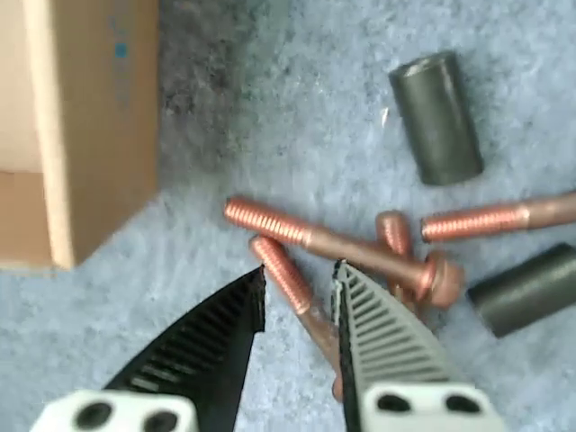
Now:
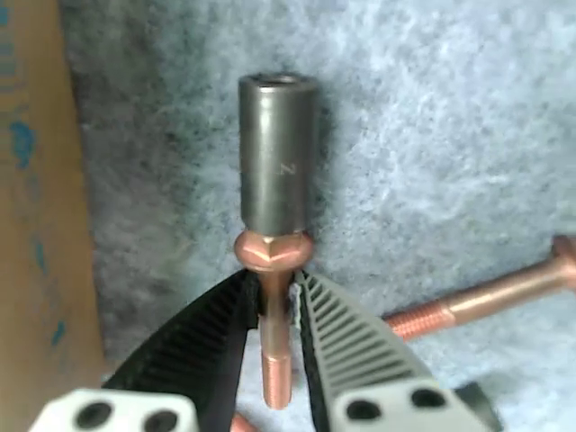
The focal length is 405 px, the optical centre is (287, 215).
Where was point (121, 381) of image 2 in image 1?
on the gripper
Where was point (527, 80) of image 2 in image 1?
out of view
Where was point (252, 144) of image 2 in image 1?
moved
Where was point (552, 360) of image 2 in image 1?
out of view
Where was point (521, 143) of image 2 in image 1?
out of view
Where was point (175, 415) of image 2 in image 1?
on the gripper
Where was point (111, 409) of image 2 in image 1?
on the gripper
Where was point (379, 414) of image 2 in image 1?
on the gripper
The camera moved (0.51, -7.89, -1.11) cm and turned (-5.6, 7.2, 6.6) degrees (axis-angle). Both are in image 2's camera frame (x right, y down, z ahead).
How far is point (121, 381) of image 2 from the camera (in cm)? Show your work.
Same point in image 1: it moves with the camera, so can't triangulate
Estimated depth ≈ 8.1 cm
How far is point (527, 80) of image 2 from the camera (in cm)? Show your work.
Same point in image 1: out of view, so can't triangulate
Estimated depth ≈ 9.7 cm
